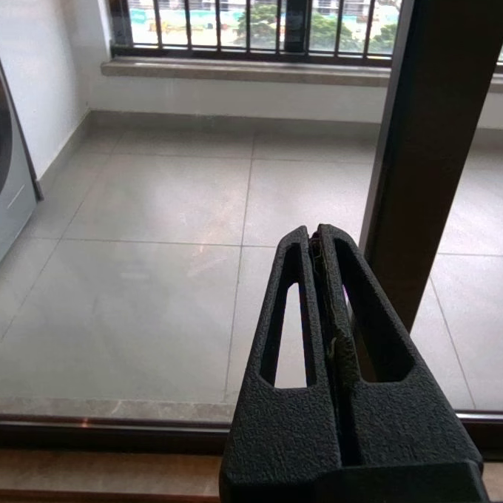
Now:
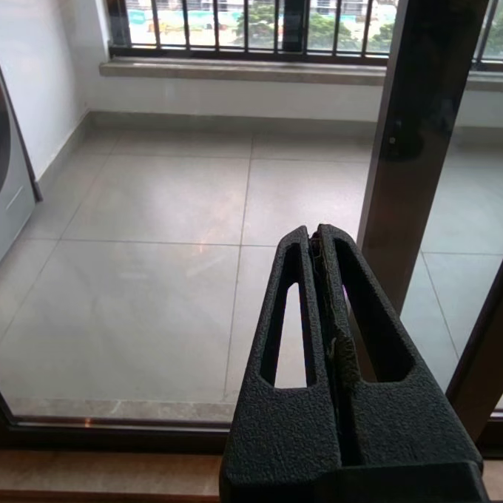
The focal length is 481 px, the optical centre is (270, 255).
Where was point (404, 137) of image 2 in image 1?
[408, 139]
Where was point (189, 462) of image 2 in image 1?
[189, 463]
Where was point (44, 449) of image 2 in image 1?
[44, 449]
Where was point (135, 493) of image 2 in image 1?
[135, 493]
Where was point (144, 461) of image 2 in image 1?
[144, 461]
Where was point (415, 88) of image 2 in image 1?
[419, 90]
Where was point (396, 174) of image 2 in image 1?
[399, 177]
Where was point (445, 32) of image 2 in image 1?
[449, 35]
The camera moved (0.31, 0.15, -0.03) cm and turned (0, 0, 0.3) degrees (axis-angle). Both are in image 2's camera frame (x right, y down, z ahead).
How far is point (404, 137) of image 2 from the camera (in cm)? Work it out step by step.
Match in image 1: (408, 139)
Lens distortion: small
With the camera's turn undone = (408, 139) rotated by (0, 0, -0.3) degrees = (407, 138)
Parallax in x = 407 - 404 = 3 px, too small to triangulate
Estimated depth ~ 56.3 cm
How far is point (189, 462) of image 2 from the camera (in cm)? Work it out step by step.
Match in image 1: (189, 463)
Lens distortion: small
With the camera's turn undone = (189, 463) rotated by (0, 0, -0.3) degrees = (190, 463)
Parallax in x = 190 - 189 = 1 px, too small to triangulate
Estimated depth ~ 100.9 cm
